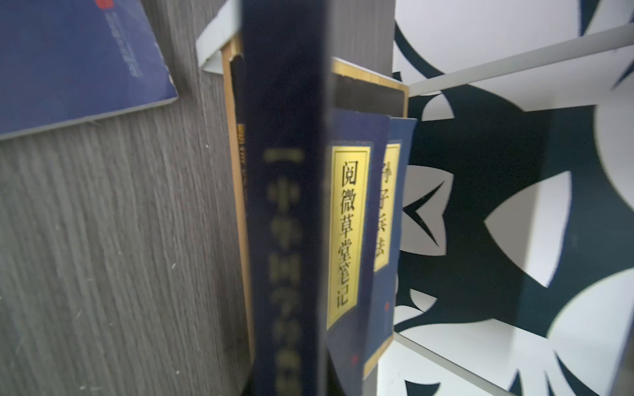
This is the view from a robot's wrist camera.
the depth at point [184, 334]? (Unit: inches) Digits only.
5.5
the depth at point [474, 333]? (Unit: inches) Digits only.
11.8
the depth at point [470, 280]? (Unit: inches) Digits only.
11.5
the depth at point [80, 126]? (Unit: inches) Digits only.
3.9
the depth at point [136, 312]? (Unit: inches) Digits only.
4.8
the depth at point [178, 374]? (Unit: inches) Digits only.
5.5
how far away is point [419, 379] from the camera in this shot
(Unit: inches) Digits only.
14.4
